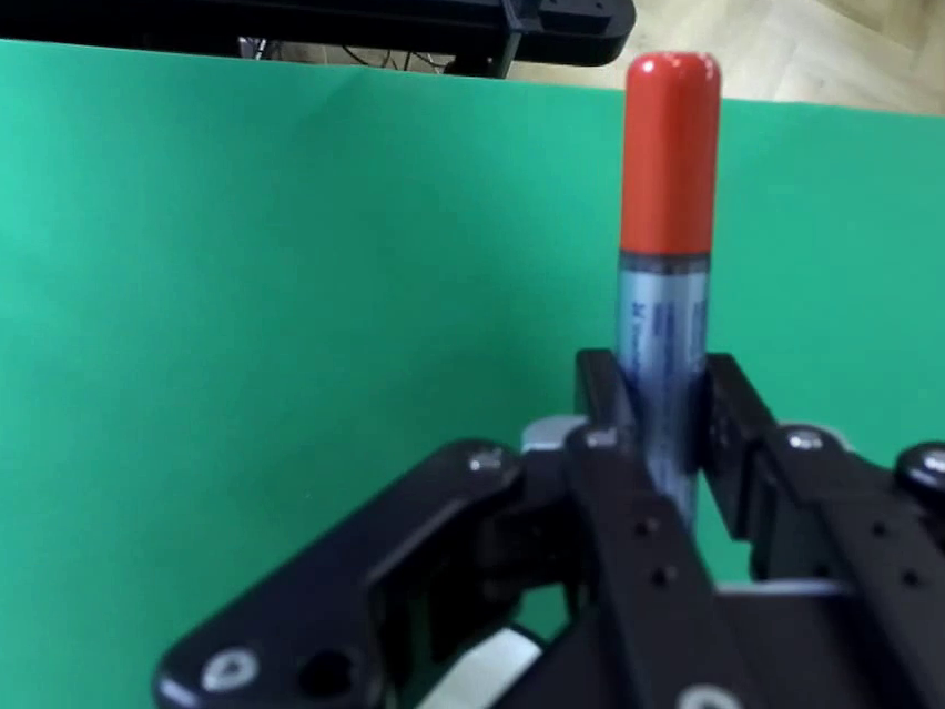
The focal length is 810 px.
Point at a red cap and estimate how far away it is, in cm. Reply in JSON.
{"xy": [674, 78], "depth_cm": 14.8}
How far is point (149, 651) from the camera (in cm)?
25.7
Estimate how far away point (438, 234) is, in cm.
37.2
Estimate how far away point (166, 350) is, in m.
0.310
